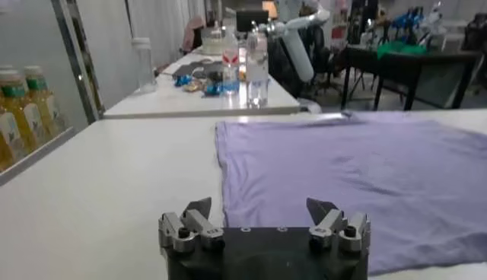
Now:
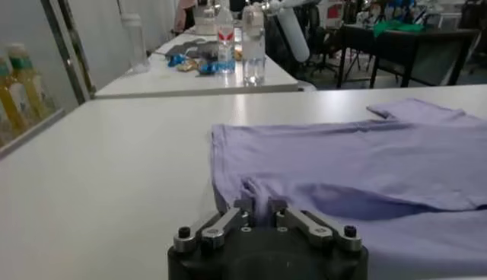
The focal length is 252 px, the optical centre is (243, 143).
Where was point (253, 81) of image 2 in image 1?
[256, 102]
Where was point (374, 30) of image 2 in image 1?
[377, 51]
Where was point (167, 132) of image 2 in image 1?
[171, 153]
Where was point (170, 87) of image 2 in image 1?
[176, 108]
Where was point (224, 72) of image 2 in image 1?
[229, 93]
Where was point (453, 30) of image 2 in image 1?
[456, 53]
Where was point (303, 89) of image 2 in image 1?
[307, 108]
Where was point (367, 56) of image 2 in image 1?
[371, 76]
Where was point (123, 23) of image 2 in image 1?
[133, 46]
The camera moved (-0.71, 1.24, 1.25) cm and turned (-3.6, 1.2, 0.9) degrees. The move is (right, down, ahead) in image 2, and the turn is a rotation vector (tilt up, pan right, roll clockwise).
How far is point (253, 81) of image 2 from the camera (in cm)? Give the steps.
Same point in image 1: (256, 102)
Lens distortion: small
With the camera's turn undone = (256, 102) rotated by (3.6, -1.2, -0.9) degrees = (250, 85)
Parallax in y = 85 - 81 = 4 px, too small to triangulate
Depth by eye ≈ 75.5 cm
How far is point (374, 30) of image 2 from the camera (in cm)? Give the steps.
Same point in image 1: (377, 51)
Lens distortion: small
With the camera's turn undone = (377, 51) rotated by (3.6, -1.2, -0.9) degrees = (372, 32)
Parallax in x = 372 - 374 = -2 px, too small to triangulate
Depth by eye ≈ 237.1 cm
